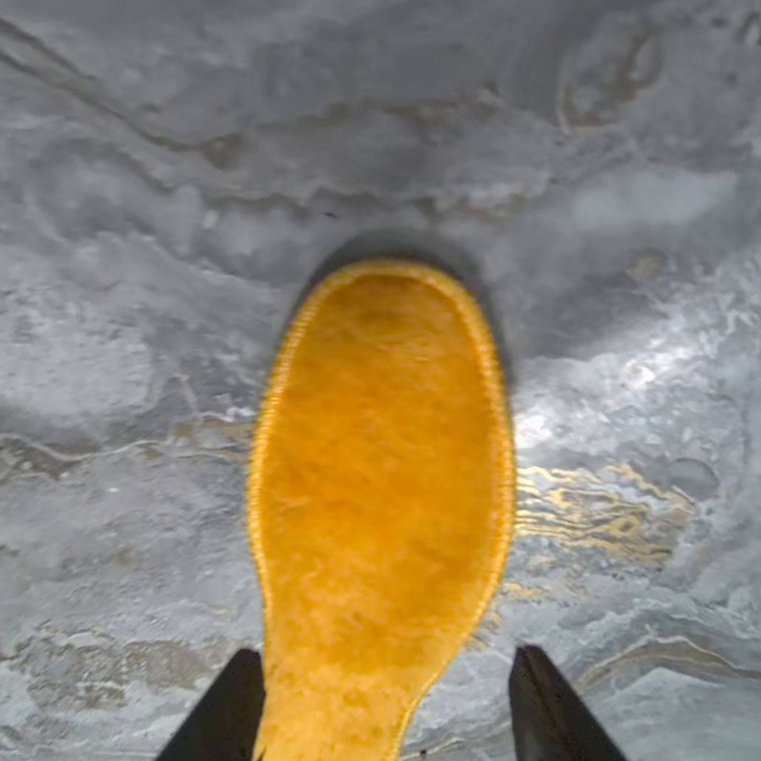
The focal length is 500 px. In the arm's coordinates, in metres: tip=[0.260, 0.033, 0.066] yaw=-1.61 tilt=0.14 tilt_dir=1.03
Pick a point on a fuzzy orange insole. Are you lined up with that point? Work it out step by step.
Fuzzy orange insole: at (381, 505)
Going straight down, the gripper lands at: (417, 515)
Gap right in the image ≈ -0.010 m
Gap up in the image ≈ 0.002 m
Image right, in the arm's axes = (cos(yaw), sin(yaw)) = (cos(-1.61), sin(-1.61)) = (-0.039, -0.999)
Image up, in the arm's axes = (-sin(yaw), cos(yaw)) = (0.999, -0.039)
Move = gap right × image right + gap up × image up = -0.010 × (-0.039, -0.999) + 0.002 × (0.999, -0.039) = (0.002, 0.010) m
Goal = tip + move = (0.260, 0.033) + (0.002, 0.010) = (0.262, 0.043) m
Distance to move = √(0.002² + 0.010²) = 0.010 m
Lined up (within 0.02 m)? 0.010 < 0.02, so yes
